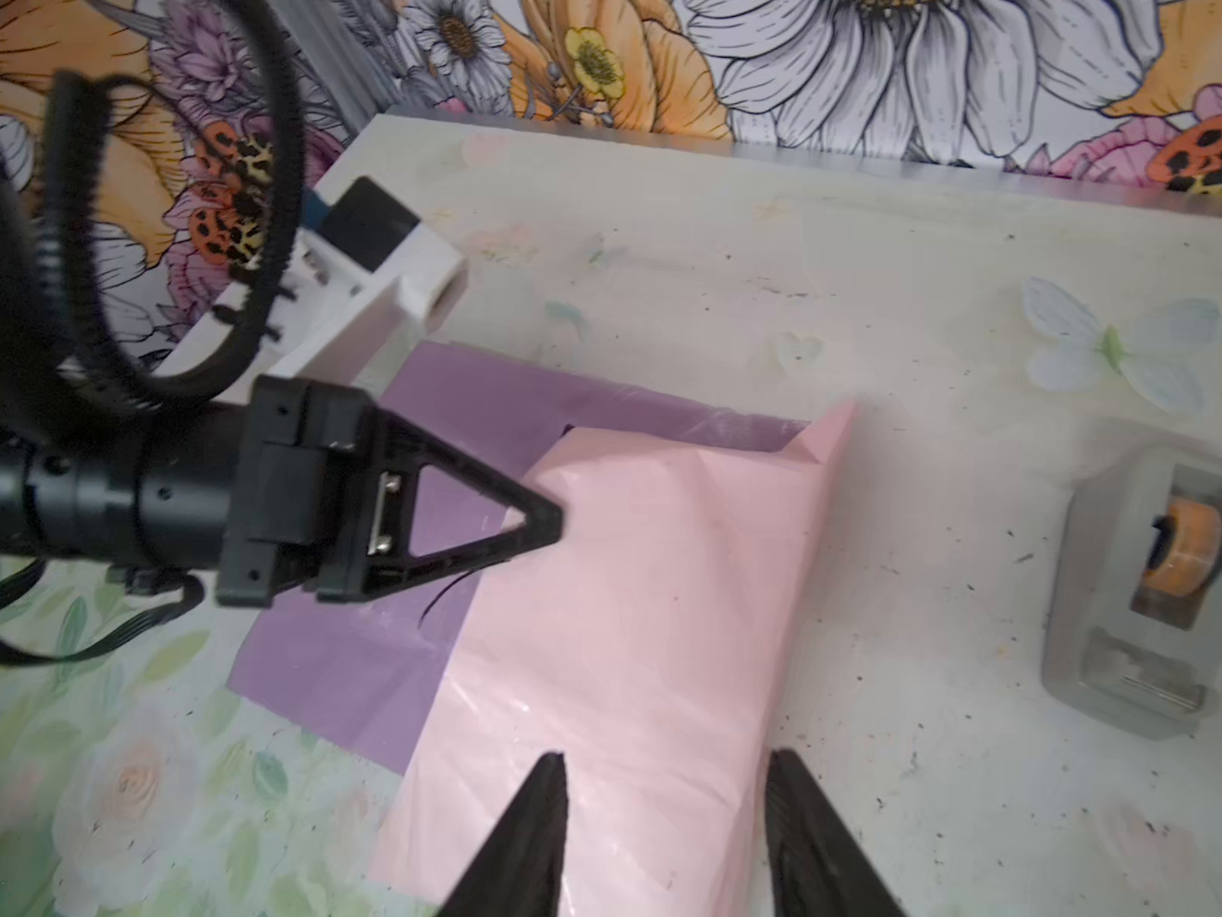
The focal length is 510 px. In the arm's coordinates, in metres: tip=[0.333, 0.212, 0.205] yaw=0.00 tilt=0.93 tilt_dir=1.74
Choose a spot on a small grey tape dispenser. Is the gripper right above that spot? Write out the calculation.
Small grey tape dispenser: at (1152, 587)
Where the gripper would land: (730, 762)
Gap right in the picture ~ 0.187 m
Gap up in the picture ~ 0.063 m
Picture right, in the arm's axes = (cos(yaw), sin(yaw)) = (cos(0.00), sin(0.00)) = (1.000, 0.000)
Picture up, in the arm's axes = (-sin(yaw), cos(yaw)) = (0.000, 1.000)
Move = gap right * picture right + gap up * picture up = 0.187 * (1.000, 0.000) + 0.063 * (0.000, 1.000) = (0.187, 0.063) m
Target = tip + move = (0.333, 0.212) + (0.187, 0.063) = (0.520, 0.275) m
Length of the move = sqrt(0.187**2 + 0.063**2) = 0.197 m
Lined up (within 0.02 m)? 0.197 >= 0.02, so no
